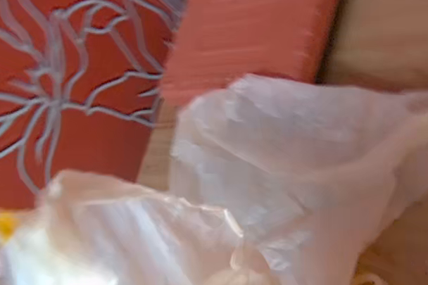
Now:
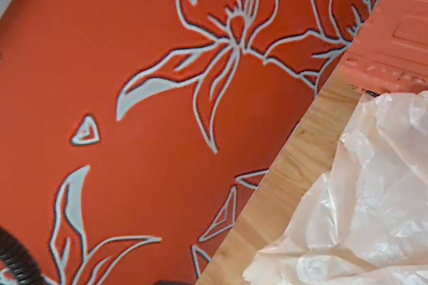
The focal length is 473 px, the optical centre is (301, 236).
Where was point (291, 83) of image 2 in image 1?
[124, 125]
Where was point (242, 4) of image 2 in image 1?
[45, 61]
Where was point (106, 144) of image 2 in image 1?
out of view
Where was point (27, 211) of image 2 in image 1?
out of view
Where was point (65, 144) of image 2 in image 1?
out of view
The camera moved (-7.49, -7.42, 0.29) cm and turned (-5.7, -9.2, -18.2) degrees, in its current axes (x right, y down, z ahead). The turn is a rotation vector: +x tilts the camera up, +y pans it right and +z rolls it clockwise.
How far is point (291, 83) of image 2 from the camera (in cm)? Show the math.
Same point in image 1: (124, 125)
Lens distortion: small, but non-square pixels can throw off triangulation
Estimated depth ≈ 81.2 cm
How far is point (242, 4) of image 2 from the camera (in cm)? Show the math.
Same point in image 1: (45, 61)
Lens distortion: small, but non-square pixels can throw off triangulation
Estimated depth ≈ 70.0 cm
